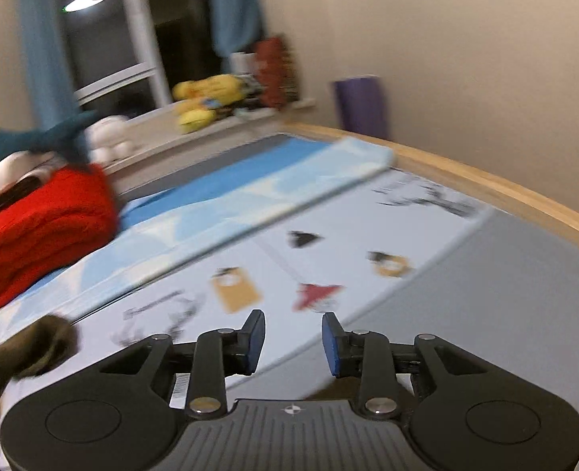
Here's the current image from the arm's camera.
<question>Is the spot at (216, 80) further away from the camera than the spot at (120, 33)? Write 1 for yes and 0 for no.</question>
<answer>0</answer>
<question>Camera-to-spot at (460, 172) range? Use cm.</question>
<answer>Its depth is about 59 cm.</answer>
<question>In this picture, how far from the camera is the spot at (315, 8)? Use cm.</question>
<answer>The depth is 115 cm.</answer>
